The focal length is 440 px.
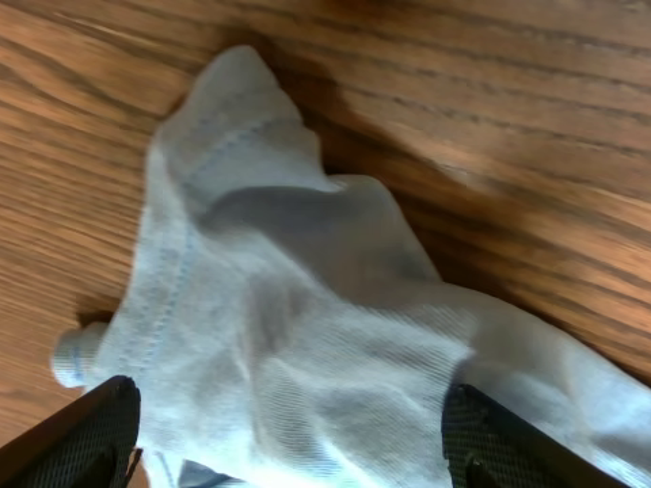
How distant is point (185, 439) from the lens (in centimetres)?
13.1

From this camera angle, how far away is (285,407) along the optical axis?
10.7 cm

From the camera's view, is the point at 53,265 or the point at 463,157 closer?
the point at 463,157

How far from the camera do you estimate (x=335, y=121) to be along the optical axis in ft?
0.290

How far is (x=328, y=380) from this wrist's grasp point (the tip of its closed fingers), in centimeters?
1.1

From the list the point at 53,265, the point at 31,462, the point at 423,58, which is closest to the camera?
the point at 31,462

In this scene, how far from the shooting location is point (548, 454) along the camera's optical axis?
67 millimetres

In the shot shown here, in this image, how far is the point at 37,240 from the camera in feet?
0.404

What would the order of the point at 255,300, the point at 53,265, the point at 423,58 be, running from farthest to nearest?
the point at 53,265 > the point at 255,300 > the point at 423,58

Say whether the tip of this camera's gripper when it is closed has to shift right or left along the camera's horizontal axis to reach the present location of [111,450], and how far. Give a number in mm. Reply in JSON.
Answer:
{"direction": "left", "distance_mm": 36}

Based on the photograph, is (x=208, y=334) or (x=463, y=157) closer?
(x=463, y=157)

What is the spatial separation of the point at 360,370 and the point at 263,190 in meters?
0.045

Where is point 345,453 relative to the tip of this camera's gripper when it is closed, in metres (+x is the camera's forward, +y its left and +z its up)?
(0.012, -0.012, -0.017)

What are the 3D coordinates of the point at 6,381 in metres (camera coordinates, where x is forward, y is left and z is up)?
(0.179, 0.138, -0.060)

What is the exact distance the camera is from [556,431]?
4.02 inches

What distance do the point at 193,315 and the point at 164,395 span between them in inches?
1.29

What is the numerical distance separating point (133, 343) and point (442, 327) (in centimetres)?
8.6

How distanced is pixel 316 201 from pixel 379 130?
19 millimetres

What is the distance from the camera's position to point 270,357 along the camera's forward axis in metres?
0.103

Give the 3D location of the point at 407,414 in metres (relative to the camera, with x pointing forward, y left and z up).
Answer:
(0.102, -0.019, -0.039)

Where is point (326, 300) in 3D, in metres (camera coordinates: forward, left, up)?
(0.091, 0.000, -0.012)

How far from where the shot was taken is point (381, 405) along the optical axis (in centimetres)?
10.2

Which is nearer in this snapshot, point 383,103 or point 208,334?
point 383,103

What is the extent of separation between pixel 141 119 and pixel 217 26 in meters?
0.028

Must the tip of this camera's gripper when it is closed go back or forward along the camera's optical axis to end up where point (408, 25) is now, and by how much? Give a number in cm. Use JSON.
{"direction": "back", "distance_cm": 1.8}

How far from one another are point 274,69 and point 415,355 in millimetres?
65

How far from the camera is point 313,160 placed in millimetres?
84
